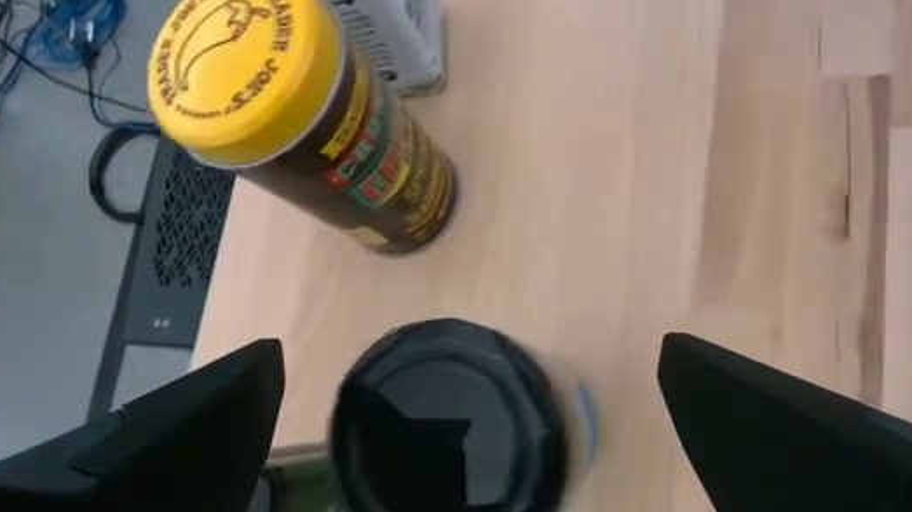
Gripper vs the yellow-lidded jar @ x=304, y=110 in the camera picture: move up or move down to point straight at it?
Up

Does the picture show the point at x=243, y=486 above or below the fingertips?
Below

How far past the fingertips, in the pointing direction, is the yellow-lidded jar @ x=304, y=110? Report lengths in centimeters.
3.5 cm

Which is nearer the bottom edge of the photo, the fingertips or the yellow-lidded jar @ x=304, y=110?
The fingertips

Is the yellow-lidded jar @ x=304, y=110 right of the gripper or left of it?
Left

